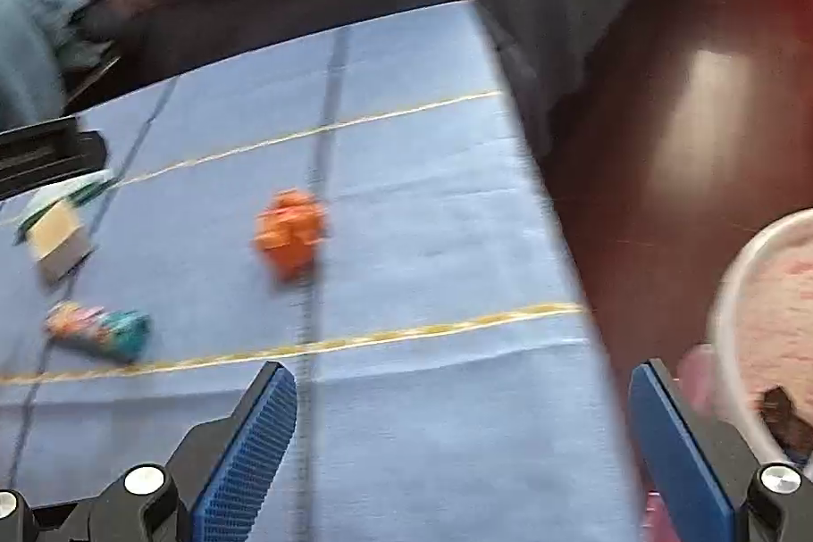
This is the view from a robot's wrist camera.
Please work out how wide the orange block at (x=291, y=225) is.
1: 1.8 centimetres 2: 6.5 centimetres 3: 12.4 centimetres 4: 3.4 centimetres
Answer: 4
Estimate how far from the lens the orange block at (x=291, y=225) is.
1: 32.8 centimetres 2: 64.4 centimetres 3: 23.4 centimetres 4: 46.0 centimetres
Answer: 3
